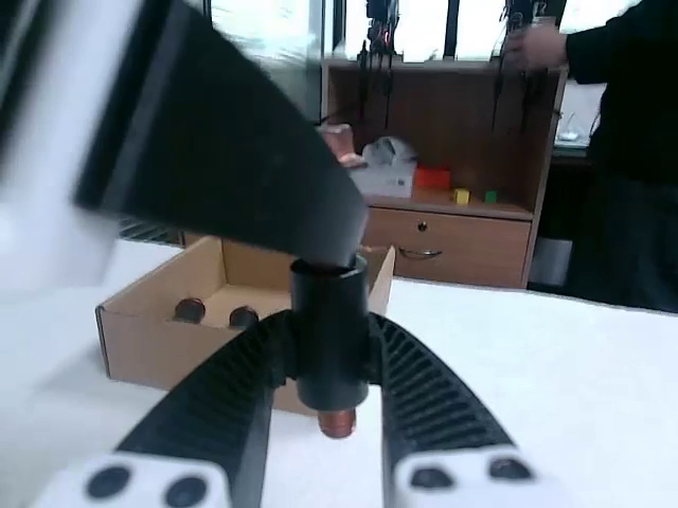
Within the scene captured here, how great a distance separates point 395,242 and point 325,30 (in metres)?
1.38

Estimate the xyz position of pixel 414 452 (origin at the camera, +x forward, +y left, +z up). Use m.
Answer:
(0.081, -0.011, -0.034)

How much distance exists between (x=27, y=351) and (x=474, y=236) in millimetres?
1029

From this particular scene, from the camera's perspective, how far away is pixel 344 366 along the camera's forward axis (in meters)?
0.12

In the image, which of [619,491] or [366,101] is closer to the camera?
[619,491]

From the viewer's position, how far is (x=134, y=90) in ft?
0.19

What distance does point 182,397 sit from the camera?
0.10 meters

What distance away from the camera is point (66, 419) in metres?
0.26

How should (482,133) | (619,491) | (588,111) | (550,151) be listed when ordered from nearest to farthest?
(619,491), (550,151), (482,133), (588,111)

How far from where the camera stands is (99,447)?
0.24 metres

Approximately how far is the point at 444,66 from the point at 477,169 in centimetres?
40.8

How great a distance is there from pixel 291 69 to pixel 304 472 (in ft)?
6.27

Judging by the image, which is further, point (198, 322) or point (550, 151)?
point (550, 151)

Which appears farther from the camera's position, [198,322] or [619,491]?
[198,322]

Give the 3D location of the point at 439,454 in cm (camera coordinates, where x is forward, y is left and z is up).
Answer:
(8.0, -1.5, -3.4)

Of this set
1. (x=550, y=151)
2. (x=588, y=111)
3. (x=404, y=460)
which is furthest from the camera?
(x=588, y=111)

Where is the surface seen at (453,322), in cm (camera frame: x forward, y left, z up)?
(38.6, -8.5, -5.5)

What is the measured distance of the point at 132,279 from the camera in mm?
439

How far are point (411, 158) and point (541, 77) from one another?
44.4 centimetres

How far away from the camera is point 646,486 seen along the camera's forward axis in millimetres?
228

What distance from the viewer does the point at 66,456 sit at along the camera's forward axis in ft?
0.76

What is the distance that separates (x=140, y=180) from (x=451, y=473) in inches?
2.45

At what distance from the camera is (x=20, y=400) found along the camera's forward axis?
26.9 centimetres
